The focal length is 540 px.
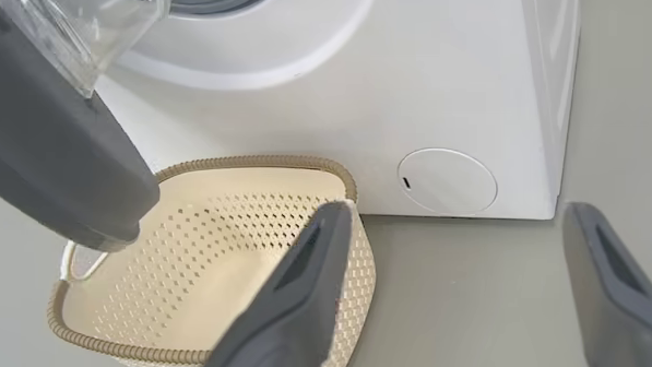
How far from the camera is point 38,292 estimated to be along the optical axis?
82.4cm

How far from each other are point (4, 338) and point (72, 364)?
0.14m

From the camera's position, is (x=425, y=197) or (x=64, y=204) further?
(x=425, y=197)

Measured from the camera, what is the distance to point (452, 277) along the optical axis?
1.819 feet

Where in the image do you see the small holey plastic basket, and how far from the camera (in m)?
[222,251], 0.722 m

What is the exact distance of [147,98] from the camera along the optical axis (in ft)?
2.11

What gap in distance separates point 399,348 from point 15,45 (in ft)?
1.34

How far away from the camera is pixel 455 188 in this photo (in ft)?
1.79

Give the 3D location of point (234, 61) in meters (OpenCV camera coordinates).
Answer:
(-0.091, -0.124, 0.565)

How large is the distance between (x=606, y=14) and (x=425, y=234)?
0.51m

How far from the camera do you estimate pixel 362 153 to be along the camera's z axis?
56.7cm

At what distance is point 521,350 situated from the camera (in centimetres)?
46.6

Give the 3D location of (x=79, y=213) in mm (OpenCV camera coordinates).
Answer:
(-107, 13, 265)

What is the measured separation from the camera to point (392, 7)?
1.373ft

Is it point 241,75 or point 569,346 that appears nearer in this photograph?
point 569,346

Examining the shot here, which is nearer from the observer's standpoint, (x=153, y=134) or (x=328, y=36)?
(x=328, y=36)

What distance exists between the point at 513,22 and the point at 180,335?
522 millimetres

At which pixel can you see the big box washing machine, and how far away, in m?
(450, 12), 0.401 m

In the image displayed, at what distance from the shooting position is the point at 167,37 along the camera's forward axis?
1.880ft
